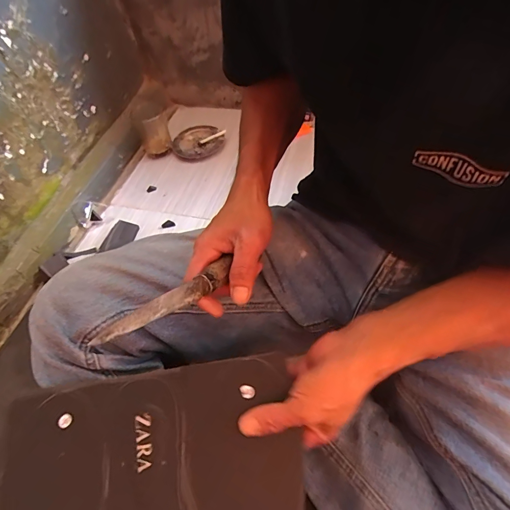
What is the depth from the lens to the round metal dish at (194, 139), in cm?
81.7
